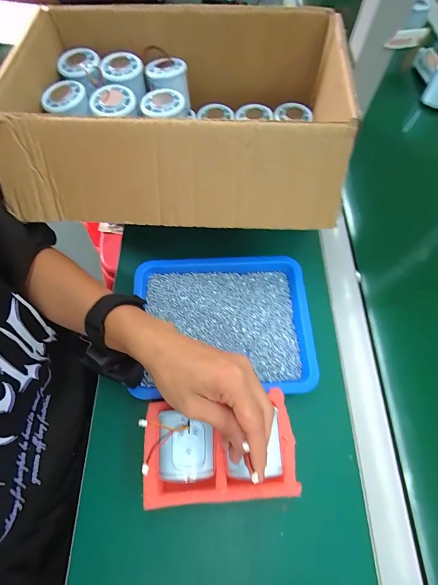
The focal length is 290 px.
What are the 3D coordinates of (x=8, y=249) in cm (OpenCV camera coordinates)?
(-19.8, -4.1, 27.5)

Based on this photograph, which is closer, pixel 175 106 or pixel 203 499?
pixel 203 499

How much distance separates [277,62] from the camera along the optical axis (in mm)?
516

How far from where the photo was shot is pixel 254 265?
39.7 cm

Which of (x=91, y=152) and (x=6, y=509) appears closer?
(x=6, y=509)

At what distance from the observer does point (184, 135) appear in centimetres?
28.7

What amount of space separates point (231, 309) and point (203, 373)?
16.8cm

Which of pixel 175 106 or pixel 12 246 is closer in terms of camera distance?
pixel 12 246

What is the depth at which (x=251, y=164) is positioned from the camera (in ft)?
1.012

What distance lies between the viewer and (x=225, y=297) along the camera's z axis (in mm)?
390

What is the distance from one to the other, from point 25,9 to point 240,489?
76.83 inches

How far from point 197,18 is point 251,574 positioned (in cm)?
71.7

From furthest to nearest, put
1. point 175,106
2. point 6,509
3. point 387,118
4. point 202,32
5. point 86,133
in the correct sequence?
point 387,118
point 202,32
point 175,106
point 86,133
point 6,509

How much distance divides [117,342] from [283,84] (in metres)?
0.592

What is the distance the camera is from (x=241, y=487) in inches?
10.89

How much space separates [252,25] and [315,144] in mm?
269

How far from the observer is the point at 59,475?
33.5 centimetres

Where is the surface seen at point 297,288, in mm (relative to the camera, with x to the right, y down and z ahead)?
(105, -5, 392)

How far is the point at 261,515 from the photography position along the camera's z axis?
32.7 cm

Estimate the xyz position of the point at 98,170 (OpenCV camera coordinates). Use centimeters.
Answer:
(-12.6, -12.7, 30.6)

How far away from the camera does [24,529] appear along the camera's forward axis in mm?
308

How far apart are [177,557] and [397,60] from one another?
3.620 ft

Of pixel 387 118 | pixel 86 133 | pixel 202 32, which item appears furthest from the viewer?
pixel 387 118
